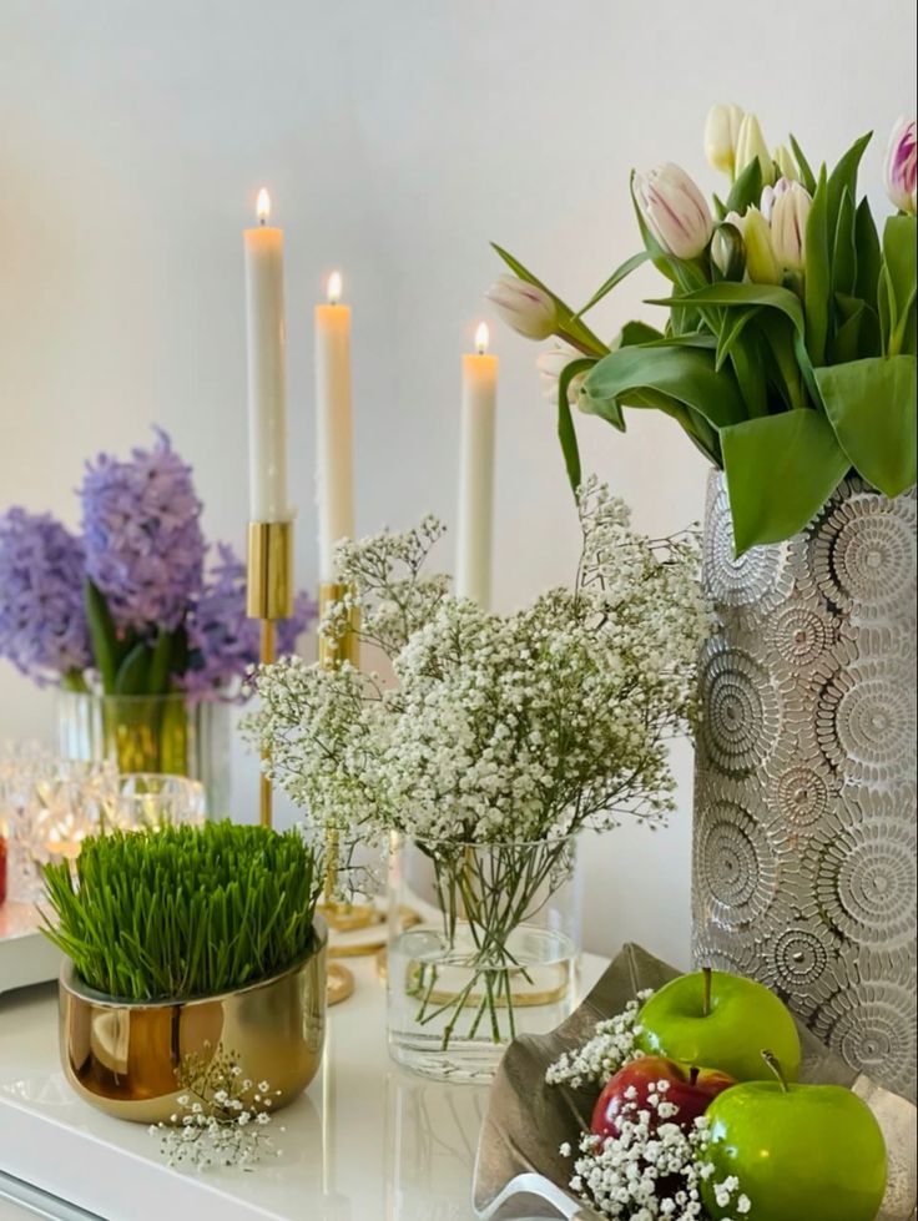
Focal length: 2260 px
Prompt: From where this photo was taken, how far away is the gold ceramic pot?
Response: Its depth is about 1052 mm.

Prompt: Pick the nearer of the green apple @ [720, 1025] and the gold candlestick holder @ [268, 611].
Response: The green apple, it seems.

Prompt: Which is nearer to us in this shot, the white taper candle @ [267, 369] or the spot at pixel [342, 111]?
Response: Looks like the white taper candle @ [267, 369].

Prompt: Is the clear glass vase @ [479, 949] more in the foreground than the spot at pixel [36, 157]? (yes/no)
Response: yes

Prompt: Compute the norm of the vector from the clear glass vase @ [479, 949] to the green apple @ [720, 1025].
Response: That's roughly 168 mm.

Prompt: Distance of the spot at pixel [611, 595] from the lens?
Response: About 1077 mm.

